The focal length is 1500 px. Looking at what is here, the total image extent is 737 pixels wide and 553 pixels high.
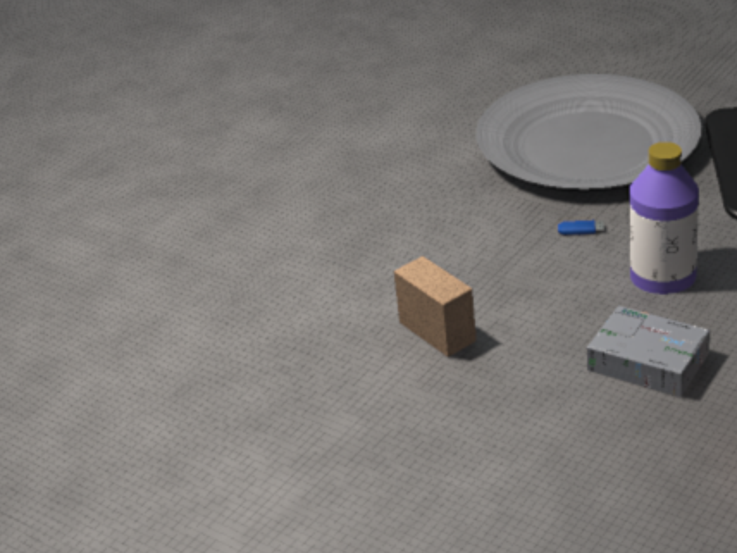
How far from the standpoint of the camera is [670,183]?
4.478 ft

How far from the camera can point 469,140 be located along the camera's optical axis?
1.690 m

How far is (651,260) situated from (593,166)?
0.233 metres

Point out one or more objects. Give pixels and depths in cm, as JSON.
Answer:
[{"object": "plate", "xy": [584, 130], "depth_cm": 167.5}]

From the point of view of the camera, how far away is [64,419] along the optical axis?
1365 mm

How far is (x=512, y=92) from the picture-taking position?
171.9 centimetres

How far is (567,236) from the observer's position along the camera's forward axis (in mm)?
1517

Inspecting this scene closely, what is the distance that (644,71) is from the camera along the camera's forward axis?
70.02 inches

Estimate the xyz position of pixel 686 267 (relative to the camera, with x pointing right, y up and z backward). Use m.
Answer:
(0.300, 0.008, -1.411)

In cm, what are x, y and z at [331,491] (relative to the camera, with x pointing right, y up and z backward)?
(-3.1, -17.9, -125.1)

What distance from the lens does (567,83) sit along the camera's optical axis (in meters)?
1.731

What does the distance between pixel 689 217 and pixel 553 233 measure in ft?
0.594

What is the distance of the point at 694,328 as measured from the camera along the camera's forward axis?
1332mm

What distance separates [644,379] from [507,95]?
508 millimetres

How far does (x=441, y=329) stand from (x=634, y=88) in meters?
0.493

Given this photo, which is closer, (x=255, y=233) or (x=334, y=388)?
(x=334, y=388)
